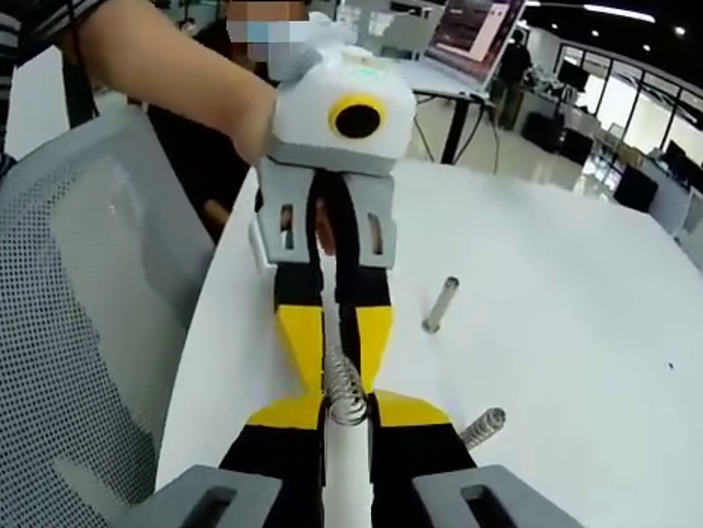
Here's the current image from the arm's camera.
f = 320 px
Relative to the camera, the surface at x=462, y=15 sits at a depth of 57.2 cm.
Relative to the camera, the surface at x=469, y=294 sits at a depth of 32.3 cm.
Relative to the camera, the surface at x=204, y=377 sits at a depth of 21.1 cm.
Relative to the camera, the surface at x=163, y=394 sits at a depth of 20.9 cm.
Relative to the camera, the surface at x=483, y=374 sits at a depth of 24.8 cm.
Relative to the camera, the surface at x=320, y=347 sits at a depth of 14.5 cm.
